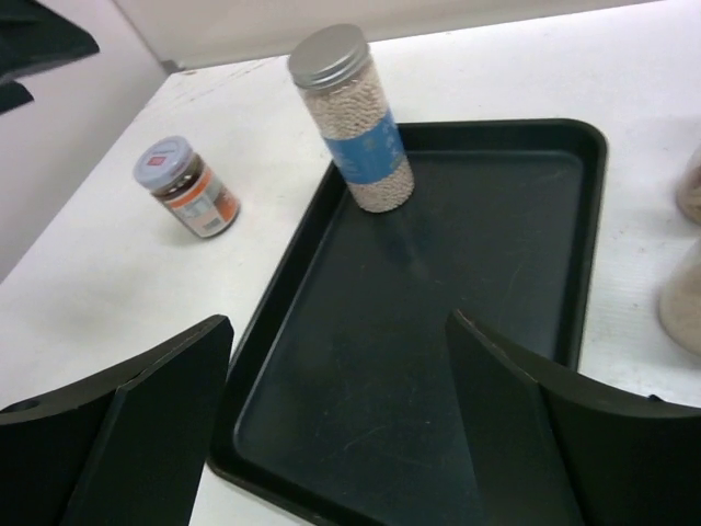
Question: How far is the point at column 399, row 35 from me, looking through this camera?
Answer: roughly 580 mm

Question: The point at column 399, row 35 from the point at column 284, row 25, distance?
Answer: roughly 180 mm

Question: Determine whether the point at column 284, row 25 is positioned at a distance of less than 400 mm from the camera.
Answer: nope

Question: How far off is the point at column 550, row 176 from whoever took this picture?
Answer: roughly 354 mm

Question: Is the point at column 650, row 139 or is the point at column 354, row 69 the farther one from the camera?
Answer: the point at column 650, row 139

